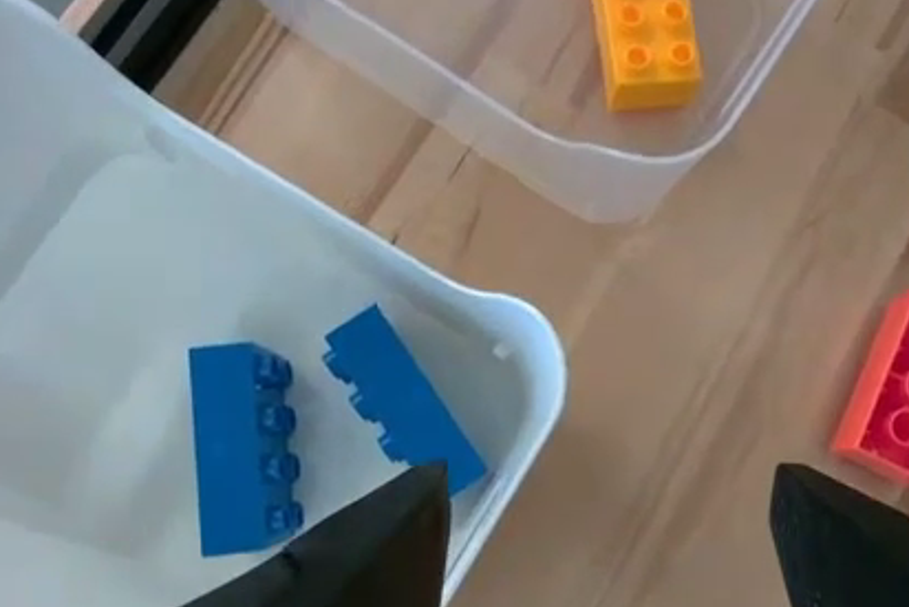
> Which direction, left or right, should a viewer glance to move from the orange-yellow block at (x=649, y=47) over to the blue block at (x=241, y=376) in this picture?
left
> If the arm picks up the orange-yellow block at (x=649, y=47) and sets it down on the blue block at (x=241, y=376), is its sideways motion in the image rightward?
no
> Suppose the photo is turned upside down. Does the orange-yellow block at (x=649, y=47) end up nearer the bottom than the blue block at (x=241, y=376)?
yes
